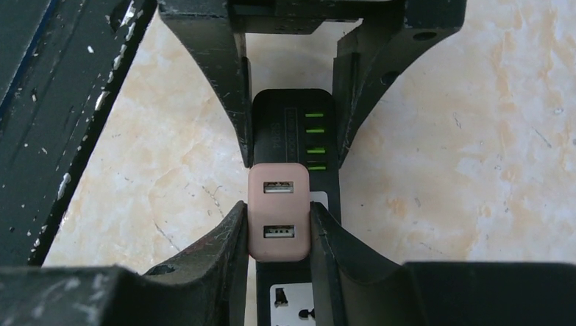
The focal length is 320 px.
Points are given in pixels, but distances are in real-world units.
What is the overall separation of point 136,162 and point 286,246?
0.470ft

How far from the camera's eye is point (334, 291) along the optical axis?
0.08 m

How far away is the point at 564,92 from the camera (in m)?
0.21

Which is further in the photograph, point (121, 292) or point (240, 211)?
point (240, 211)

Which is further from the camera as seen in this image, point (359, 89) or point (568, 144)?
point (568, 144)

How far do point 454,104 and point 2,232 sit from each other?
1.040ft

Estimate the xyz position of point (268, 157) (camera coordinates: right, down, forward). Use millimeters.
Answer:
(-11, -3, 180)

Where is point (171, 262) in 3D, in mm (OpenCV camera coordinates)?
(-30, 25, 81)

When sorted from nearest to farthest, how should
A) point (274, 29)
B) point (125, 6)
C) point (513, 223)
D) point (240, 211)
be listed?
point (240, 211) → point (274, 29) → point (513, 223) → point (125, 6)

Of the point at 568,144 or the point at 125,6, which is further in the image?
the point at 125,6

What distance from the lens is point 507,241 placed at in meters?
0.20

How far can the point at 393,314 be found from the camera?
45mm

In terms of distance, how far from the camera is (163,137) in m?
0.22

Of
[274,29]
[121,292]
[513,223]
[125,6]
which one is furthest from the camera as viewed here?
[125,6]

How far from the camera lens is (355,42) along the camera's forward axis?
151mm

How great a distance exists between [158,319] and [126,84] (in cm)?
21.9

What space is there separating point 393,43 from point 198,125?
5.78 inches

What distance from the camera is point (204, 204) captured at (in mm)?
212

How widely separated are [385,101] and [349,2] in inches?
4.29

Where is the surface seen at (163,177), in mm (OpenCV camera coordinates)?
(-84, 10, 216)

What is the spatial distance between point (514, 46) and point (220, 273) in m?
0.25

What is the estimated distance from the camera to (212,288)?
6.6 centimetres

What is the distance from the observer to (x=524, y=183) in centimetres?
20.5
